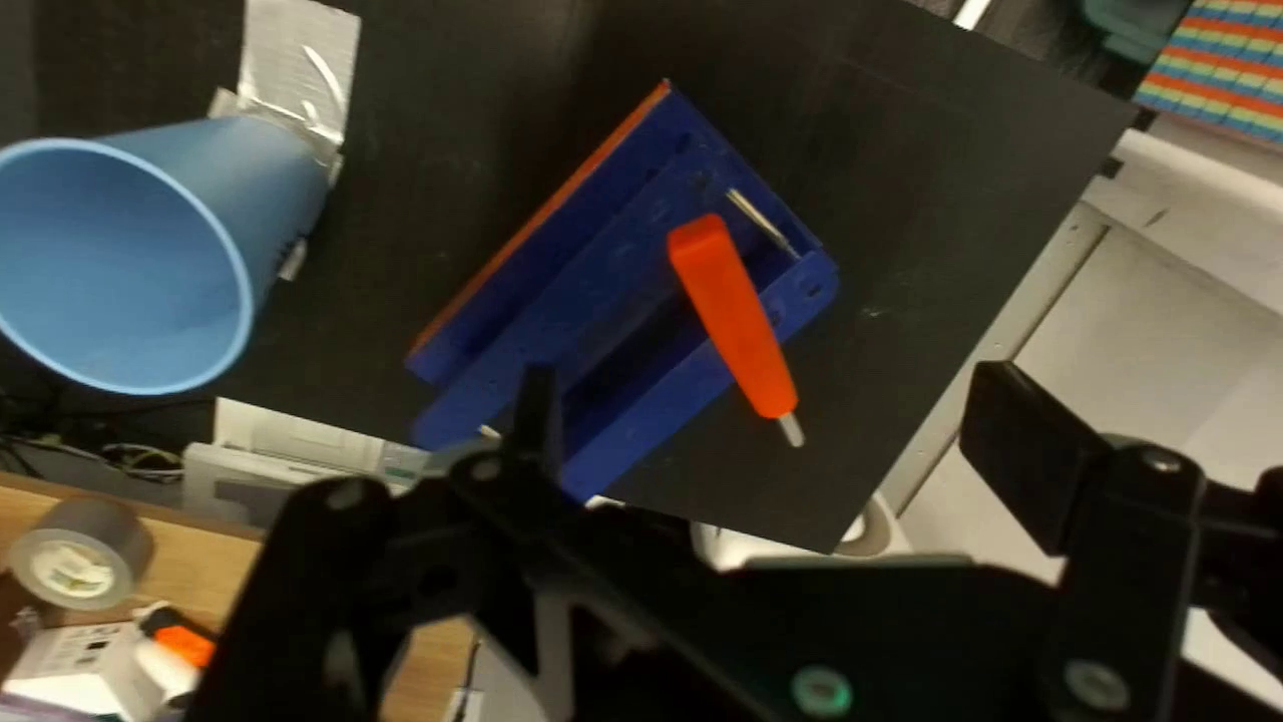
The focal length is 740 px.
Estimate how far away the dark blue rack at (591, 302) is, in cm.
34.9
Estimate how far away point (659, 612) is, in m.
0.078
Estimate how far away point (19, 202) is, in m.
0.258
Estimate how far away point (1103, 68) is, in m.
1.487
